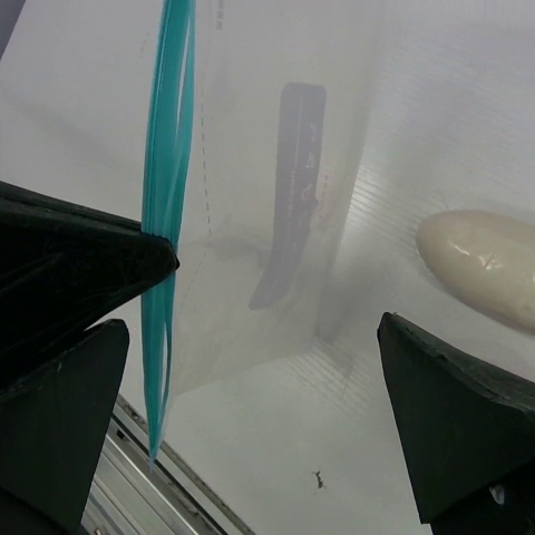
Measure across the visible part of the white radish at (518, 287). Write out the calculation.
True span ≈ 5.7 cm
Opposite edges: (510, 325), (533, 225)
Apparent span = √((533 - 510)² + (325 - 225)²) = 103 px
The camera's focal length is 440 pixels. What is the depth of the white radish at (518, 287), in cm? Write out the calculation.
Distance from the camera = focal length × true span / apparent span = 440 × 5.7 / 103 = 24.3 cm
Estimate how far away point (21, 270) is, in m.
0.124
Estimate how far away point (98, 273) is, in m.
0.137
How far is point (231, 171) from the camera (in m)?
0.373
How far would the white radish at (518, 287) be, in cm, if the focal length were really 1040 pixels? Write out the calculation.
Distance from the camera = focal length × true span / apparent span = 1040 × 5.7 / 103 = 57.6 cm
